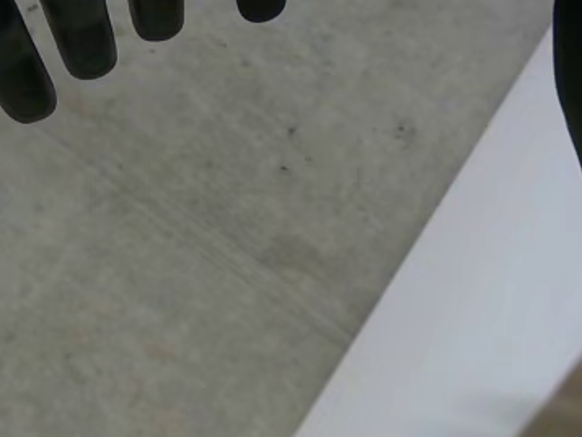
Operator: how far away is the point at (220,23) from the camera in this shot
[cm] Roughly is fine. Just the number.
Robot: 64
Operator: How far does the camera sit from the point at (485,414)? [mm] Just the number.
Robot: 342
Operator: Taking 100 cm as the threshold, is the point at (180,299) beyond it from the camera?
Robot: no
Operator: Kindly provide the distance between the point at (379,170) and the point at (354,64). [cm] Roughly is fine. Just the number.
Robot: 11
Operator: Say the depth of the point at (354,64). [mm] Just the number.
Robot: 671
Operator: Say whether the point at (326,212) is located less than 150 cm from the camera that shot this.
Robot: yes
